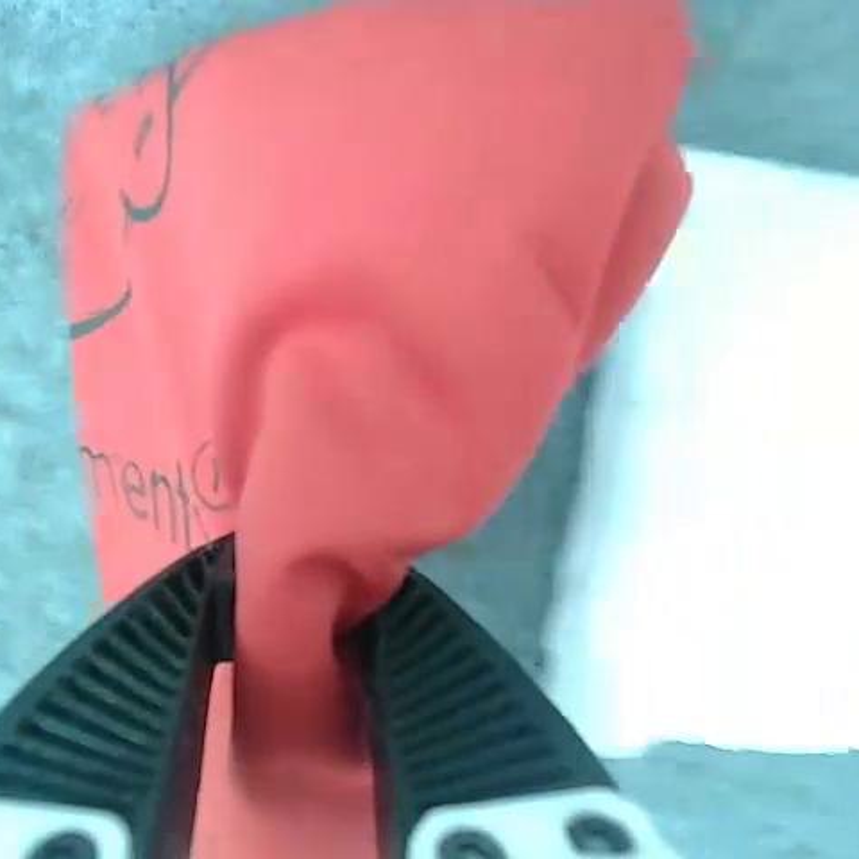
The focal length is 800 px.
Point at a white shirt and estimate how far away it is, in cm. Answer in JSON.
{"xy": [763, 448], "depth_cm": 23.4}
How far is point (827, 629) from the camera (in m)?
0.247
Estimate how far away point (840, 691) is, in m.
0.254
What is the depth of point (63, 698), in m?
0.093
